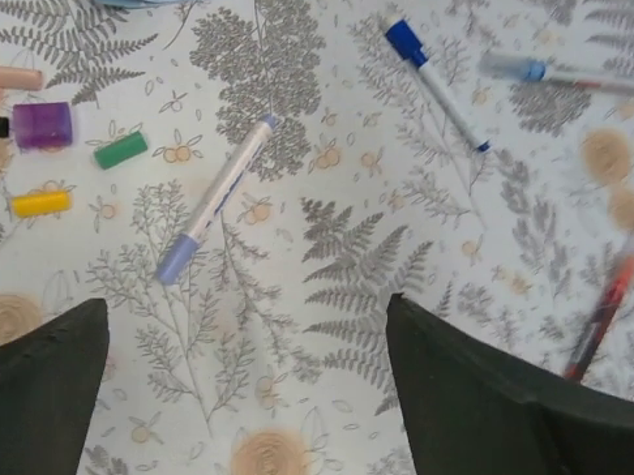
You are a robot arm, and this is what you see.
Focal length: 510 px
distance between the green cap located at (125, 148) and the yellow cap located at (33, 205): 0.063 metres
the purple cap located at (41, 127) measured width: 0.033 metres
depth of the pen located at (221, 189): 0.318 metres
